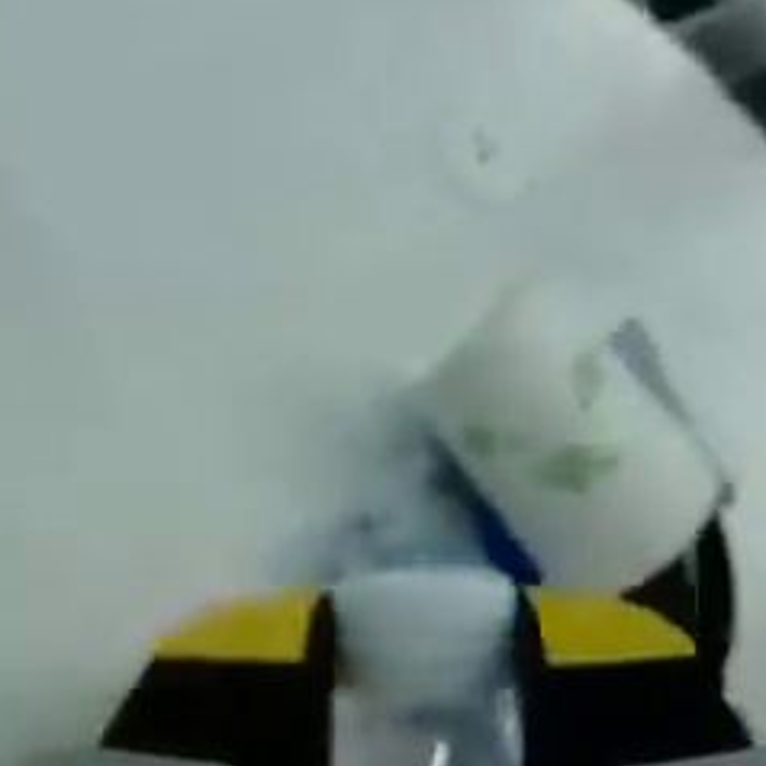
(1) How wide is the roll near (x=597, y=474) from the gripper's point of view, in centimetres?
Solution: About 5.5 centimetres.
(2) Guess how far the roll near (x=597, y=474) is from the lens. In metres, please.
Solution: I'd estimate 0.175 metres.
